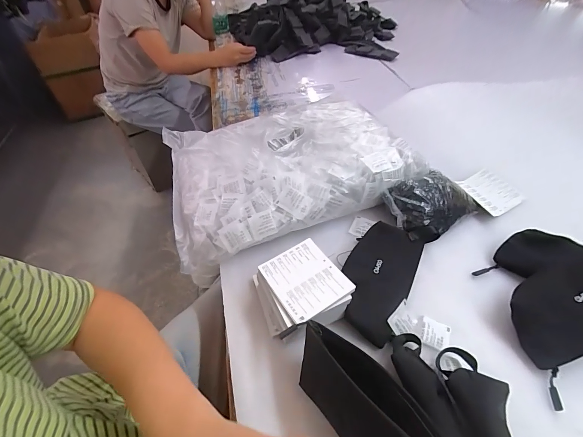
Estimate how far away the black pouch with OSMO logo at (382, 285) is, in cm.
43.8
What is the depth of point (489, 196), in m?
0.538
